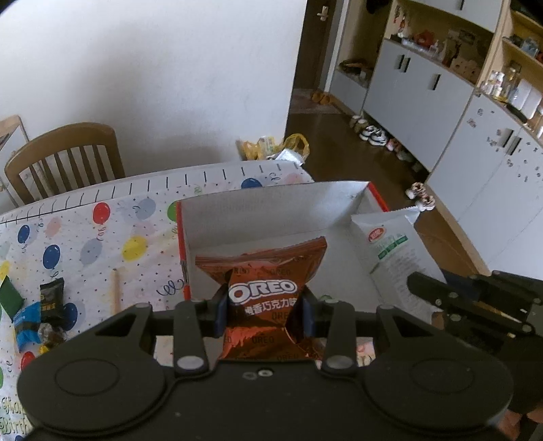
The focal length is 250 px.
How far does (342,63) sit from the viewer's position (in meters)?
2.213

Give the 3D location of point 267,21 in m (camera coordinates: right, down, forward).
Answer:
(0.002, -0.840, 0.754)

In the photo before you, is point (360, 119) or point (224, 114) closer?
point (224, 114)

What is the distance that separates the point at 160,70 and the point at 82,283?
0.873m

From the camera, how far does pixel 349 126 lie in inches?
88.80

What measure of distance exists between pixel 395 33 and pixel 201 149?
199.8 cm

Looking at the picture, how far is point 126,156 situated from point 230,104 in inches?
21.68

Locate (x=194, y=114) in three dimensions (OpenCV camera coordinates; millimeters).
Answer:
(-321, -519, 1012)

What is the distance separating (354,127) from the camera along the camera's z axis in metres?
2.179

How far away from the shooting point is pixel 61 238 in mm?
352

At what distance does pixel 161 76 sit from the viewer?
31.96 inches

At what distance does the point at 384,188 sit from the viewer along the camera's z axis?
1.721 m

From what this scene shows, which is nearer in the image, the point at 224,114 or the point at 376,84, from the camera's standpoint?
the point at 224,114

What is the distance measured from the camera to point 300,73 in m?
2.449

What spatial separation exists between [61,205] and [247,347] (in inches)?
20.18

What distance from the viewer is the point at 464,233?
1404mm

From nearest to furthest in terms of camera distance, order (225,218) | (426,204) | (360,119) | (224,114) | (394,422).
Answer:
(394,422), (225,218), (224,114), (426,204), (360,119)

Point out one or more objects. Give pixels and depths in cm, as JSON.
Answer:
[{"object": "brown Oreo packet", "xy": [261, 271], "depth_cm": 13.8}, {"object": "white cardboard box", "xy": [272, 210], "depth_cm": 35.6}]
